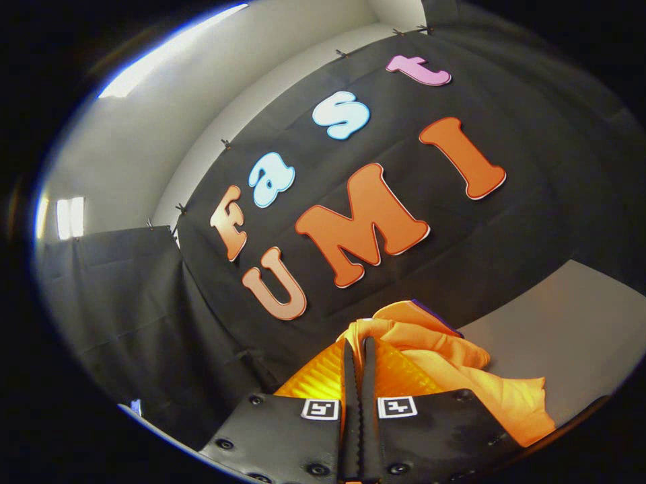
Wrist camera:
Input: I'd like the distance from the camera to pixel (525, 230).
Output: about 48.3 cm
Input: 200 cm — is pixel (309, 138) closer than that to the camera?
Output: yes
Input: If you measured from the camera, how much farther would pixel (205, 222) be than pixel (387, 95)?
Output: about 52.1 cm
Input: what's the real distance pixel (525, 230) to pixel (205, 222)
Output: about 151.1 cm
